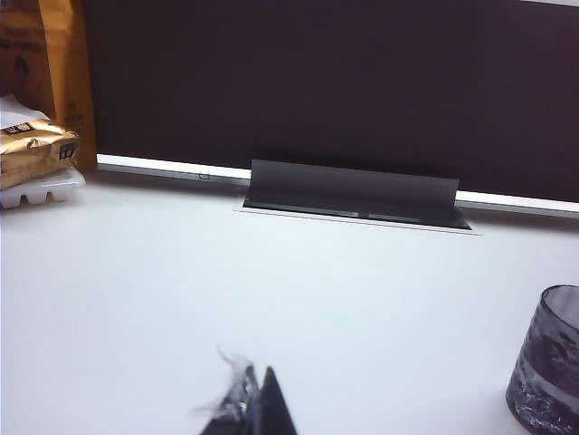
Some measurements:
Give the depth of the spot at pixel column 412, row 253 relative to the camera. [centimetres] 57.0 cm
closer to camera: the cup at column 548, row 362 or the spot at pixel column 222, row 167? the cup at column 548, row 362
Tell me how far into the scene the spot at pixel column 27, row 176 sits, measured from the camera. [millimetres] 571 mm
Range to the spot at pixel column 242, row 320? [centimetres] 39.9 cm
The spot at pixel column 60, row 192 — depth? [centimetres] 59.9 cm
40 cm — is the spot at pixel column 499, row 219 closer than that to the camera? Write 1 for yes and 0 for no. 0
